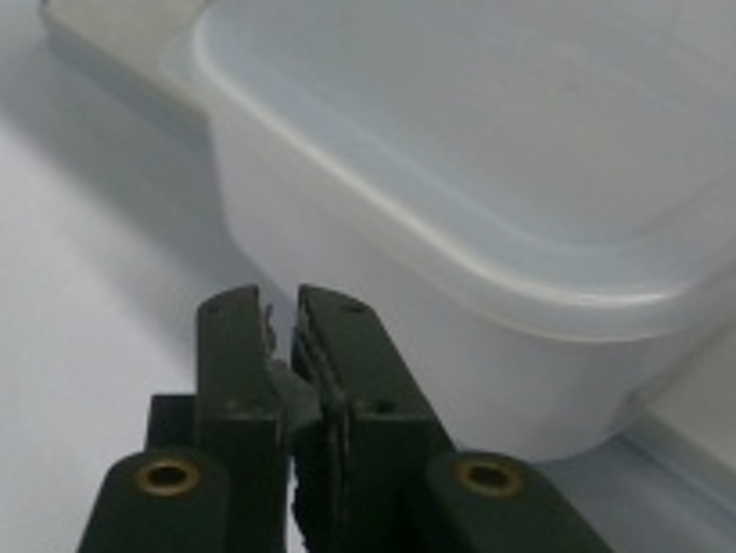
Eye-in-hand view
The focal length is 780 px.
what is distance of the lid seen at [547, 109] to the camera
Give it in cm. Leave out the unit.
16.4
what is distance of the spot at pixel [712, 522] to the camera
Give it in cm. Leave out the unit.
18.9
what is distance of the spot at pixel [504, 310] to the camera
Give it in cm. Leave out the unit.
13.9
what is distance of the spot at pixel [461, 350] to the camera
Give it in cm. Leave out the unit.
16.6
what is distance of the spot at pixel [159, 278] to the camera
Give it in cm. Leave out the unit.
22.9
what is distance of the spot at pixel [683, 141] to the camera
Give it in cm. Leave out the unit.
15.8
